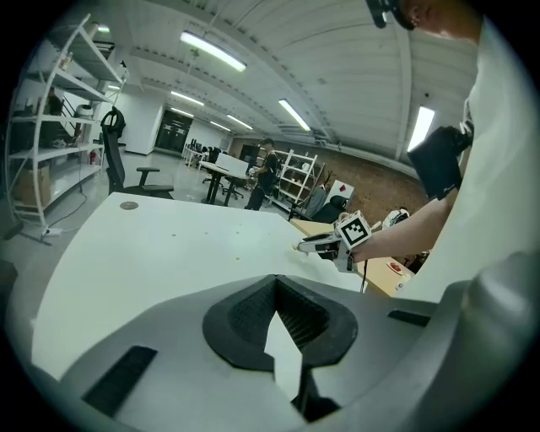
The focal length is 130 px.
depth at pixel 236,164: 6.8 ft
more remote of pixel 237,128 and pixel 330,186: pixel 237,128
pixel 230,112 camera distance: 14.5 ft
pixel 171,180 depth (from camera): 9.0 ft
